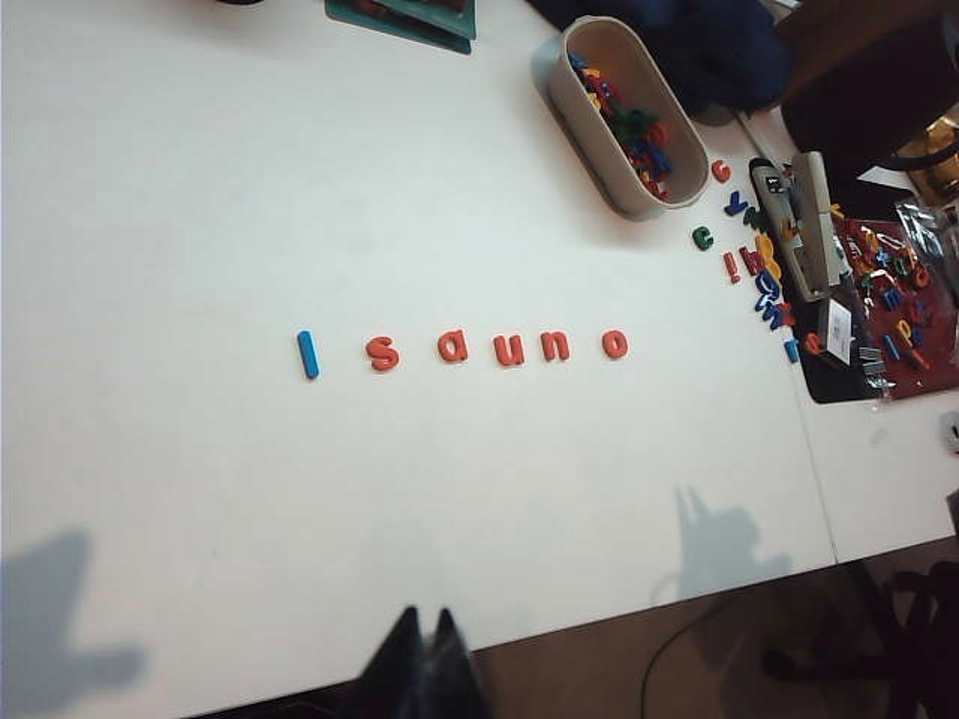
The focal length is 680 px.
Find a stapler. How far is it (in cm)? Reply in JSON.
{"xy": [794, 201], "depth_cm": 76.5}
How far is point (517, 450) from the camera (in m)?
0.512
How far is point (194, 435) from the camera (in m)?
0.400
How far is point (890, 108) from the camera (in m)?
0.769
